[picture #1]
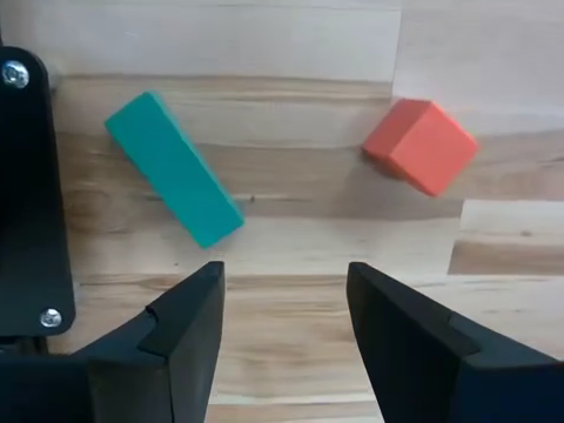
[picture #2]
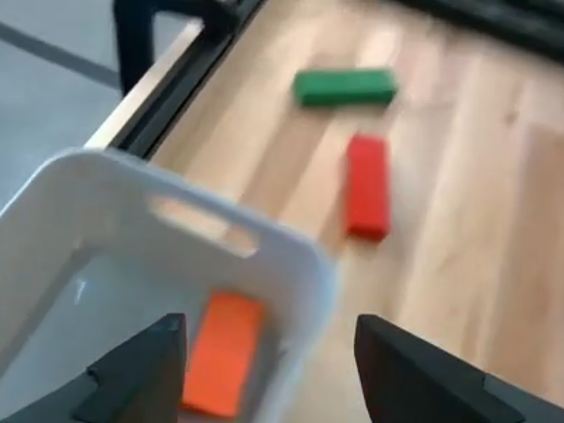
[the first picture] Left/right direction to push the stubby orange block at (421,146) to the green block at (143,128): left.
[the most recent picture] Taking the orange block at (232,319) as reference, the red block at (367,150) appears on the right side in the photo.
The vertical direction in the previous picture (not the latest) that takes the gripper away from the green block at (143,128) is down.
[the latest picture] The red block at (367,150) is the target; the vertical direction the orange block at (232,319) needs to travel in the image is up.
